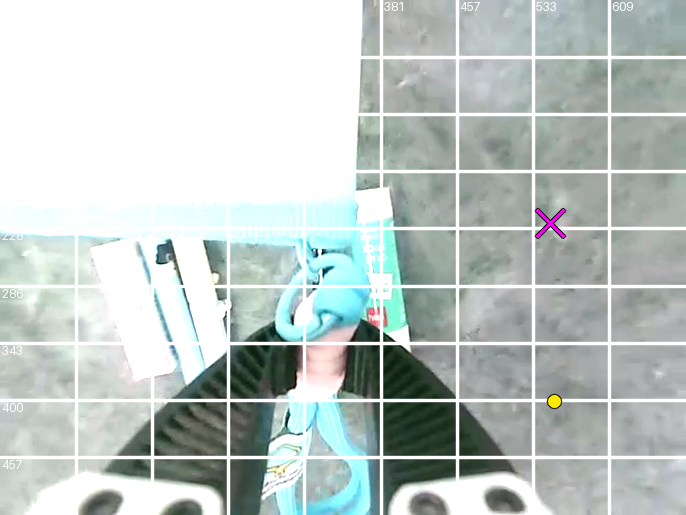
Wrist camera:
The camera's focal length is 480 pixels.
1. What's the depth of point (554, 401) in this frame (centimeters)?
Relative to the camera, point (554, 401) sits at a depth of 23.1 centimetres.
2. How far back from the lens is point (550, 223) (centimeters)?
From the look of it, point (550, 223) is 21.5 centimetres from the camera.
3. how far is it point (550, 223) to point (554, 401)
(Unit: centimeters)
The real-world distance between point (550, 223) and point (554, 401) is approximately 8.6 centimetres.
